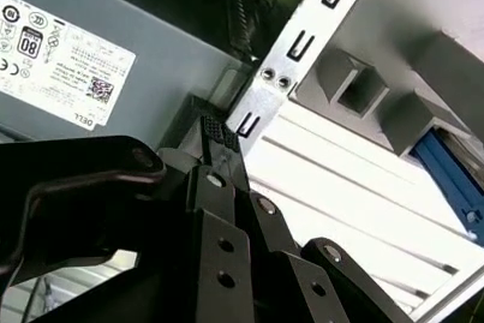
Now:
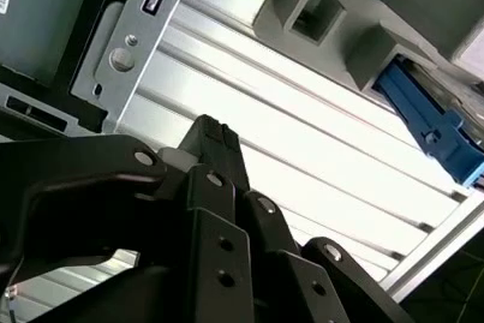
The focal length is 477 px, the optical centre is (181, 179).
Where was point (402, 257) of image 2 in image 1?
[427, 296]
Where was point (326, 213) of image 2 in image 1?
[356, 255]
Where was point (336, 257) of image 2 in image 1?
on the gripper
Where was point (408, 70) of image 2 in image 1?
[444, 140]
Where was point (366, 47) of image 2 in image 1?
[402, 113]
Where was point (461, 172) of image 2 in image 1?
out of view
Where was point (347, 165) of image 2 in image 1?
[378, 213]
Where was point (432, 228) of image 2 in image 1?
[455, 271]
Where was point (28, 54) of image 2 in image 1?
hidden
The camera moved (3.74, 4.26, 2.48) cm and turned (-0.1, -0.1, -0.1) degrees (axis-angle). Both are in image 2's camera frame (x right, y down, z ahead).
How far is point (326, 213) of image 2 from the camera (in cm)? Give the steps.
In image 1: (356, 255)
Lens distortion: small
Corrected for the turn = (356, 255) rotated by (0.1, 0.1, 0.1) degrees = (357, 255)
Disparity in y = 255 - 213 = 42 px
Pixels from centre = 255 - 179 = 76 px
Depth = (focal length · move down - pixels from centre · move ahead) / disparity = (477 · 4.26 - 76 · 2.48) / 42 = (2032.02 - 188.48) / 42 = 1843.54 / 42 = 43.9 cm
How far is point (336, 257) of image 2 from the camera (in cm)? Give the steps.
In image 1: it moves with the camera, so can't triangulate
Depth by eye ≈ 12.0 cm
